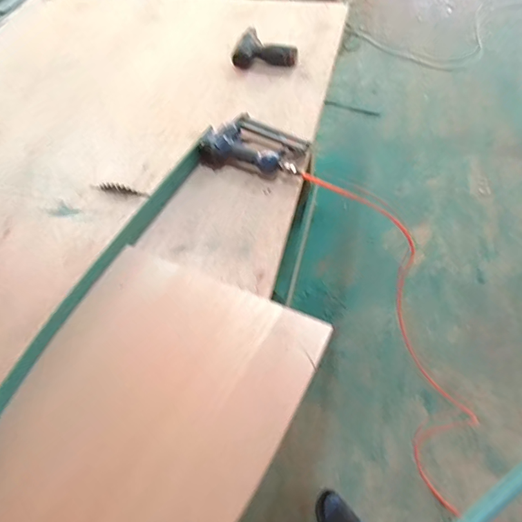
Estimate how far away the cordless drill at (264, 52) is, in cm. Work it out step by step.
Edge pixels: (231, 54), (297, 54)
Physical size ≈ 19.9 cm
Size in the image = 297 - 231 = 66 px
Focal length ≈ 400 px
Distance from the camera = focal length · physical size / size in the image = 400 · 19.9 / 66 = 120.6 cm
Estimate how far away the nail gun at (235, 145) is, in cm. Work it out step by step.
Edge pixels: (202, 135), (305, 153)
Physical size ≈ 25.9 cm
Size in the image = √((305 - 202)² + (153 - 135)²) = 105 px
Distance from the camera = focal length · physical size / size in the image = 400 · 25.9 / 105 = 98.7 cm
